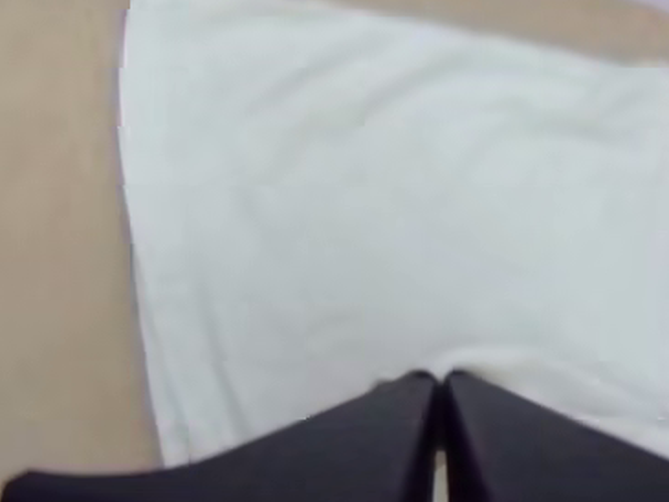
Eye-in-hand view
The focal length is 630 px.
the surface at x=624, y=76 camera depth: 441 mm.
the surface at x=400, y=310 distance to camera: 299 mm.
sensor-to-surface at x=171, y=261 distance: 273 mm.
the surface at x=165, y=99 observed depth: 302 mm.
